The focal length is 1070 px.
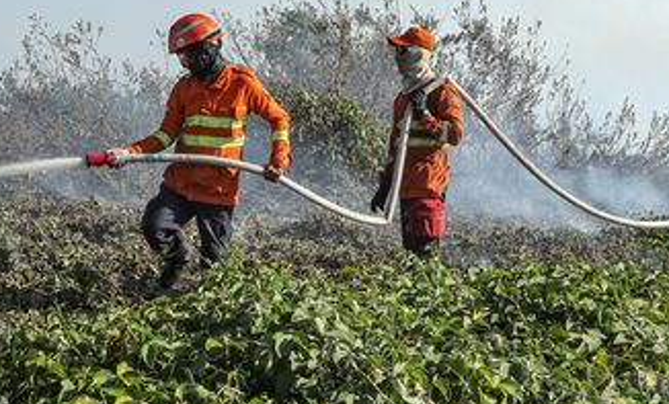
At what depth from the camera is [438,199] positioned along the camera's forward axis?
647cm

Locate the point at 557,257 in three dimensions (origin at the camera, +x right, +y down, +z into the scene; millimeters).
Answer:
(1754, 436, 8420)

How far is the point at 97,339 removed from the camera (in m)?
3.88

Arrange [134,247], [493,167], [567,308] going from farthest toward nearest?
[493,167] > [134,247] > [567,308]

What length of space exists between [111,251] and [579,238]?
4.46 meters

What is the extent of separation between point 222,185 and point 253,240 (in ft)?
7.25

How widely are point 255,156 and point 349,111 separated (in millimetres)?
1148

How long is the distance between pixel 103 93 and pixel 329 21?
2.81 meters

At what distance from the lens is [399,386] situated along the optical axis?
11.0 ft

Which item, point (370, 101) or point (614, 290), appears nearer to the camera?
point (614, 290)

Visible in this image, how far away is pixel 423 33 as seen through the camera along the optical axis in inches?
252

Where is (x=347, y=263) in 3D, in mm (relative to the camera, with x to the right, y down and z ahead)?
(92, 422, 7340)

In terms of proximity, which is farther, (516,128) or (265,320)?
(516,128)

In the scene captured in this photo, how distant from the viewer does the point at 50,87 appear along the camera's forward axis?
12.8 metres

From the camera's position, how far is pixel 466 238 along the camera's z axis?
30.5 feet

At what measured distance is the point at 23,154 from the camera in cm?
1178

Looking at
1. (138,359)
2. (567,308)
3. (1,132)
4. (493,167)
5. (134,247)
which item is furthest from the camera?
(493,167)

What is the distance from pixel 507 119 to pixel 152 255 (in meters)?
8.49

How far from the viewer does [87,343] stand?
385 cm

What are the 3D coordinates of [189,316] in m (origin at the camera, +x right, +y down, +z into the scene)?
(-0.56, 0.45, 4.17)

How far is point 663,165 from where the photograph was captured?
50.8ft

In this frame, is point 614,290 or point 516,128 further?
point 516,128

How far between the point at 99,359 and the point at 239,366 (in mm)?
536
